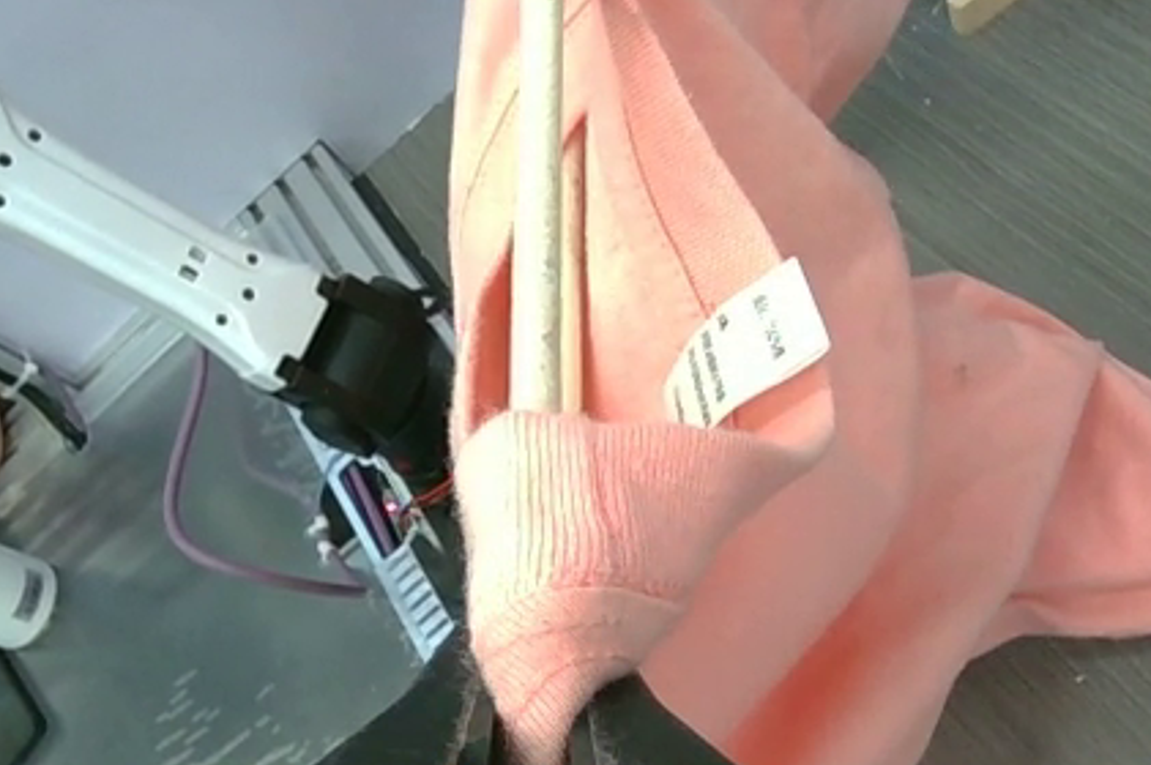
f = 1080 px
Measure the width of the white label near (766, 331) from the image. (Unit: inches) Number only.
0.6
